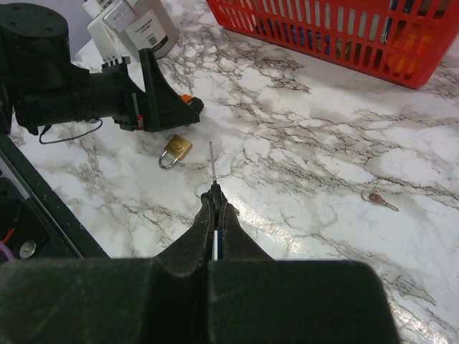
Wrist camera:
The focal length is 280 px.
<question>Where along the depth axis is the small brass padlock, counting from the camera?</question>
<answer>0.444 metres</answer>
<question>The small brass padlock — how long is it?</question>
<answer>0.058 metres</answer>
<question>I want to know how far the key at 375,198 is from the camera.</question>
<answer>0.339 metres</answer>
